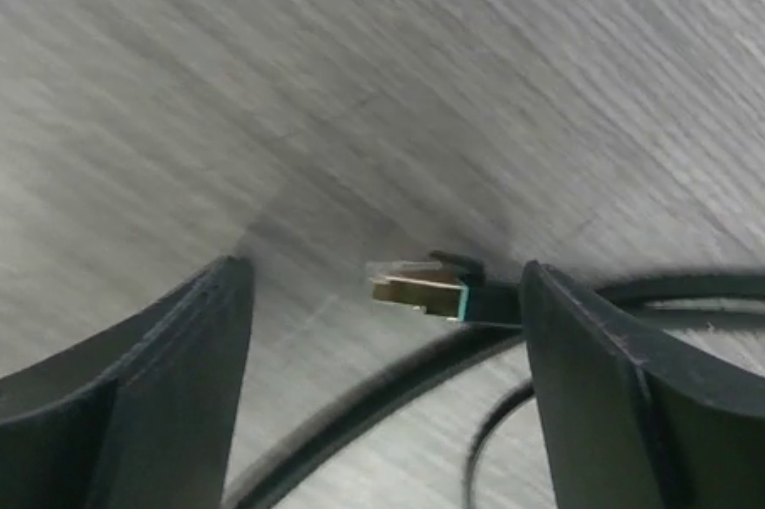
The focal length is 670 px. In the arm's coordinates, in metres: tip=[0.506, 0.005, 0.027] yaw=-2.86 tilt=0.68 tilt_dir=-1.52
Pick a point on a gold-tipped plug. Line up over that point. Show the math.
Gold-tipped plug: at (425, 288)
Spot straight below the gripper: (382, 269)
Error right in the picture: about 0.010 m
Error up in the picture: about -0.005 m
Picture right, in the arm's axes = (cos(yaw), sin(yaw)) = (cos(-2.86), sin(-2.86)) = (-0.961, -0.278)
Picture up, in the arm's axes = (-sin(yaw), cos(yaw)) = (0.278, -0.961)
Move = error right * picture right + error up * picture up = 0.010 * (-0.961, -0.278) + (-0.005) * (0.278, -0.961) = (-0.011, 0.002) m
Goal = tip + move = (0.506, 0.005) + (-0.011, 0.002) = (0.495, 0.007) m
Length of the move = sqrt((-0.011)^2 + 0.002^2) = 0.011 m
Lined up to begin with (within 0.02 m)? 0.011 < 0.02, so yes
